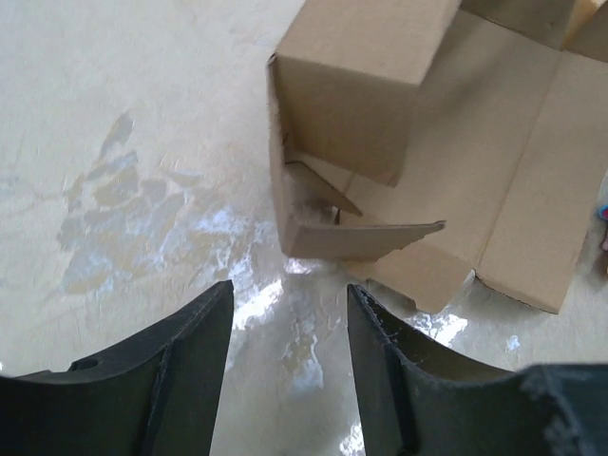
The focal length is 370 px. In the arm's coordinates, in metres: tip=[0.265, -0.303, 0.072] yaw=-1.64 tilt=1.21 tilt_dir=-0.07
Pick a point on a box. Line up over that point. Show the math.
Box: at (389, 152)
Where the gripper would land: (290, 314)
Error right in the image: about 0.034 m
Error up in the image: about 0.040 m
Image right, in the arm's axes = (cos(yaw), sin(yaw)) = (cos(-1.64), sin(-1.64)) = (-0.069, -0.998)
Image up, in the arm's axes = (-sin(yaw), cos(yaw)) = (0.998, -0.069)
Move = error right * image right + error up * image up = 0.034 * (-0.069, -0.998) + 0.040 * (0.998, -0.069) = (0.038, -0.037) m
Target = tip + move = (0.265, -0.303) + (0.038, -0.037) = (0.303, -0.340) m
Length of the move = sqrt(0.038^2 + (-0.037)^2) = 0.053 m
Lined up before moving (within 0.02 m)? 0.053 >= 0.02, so no
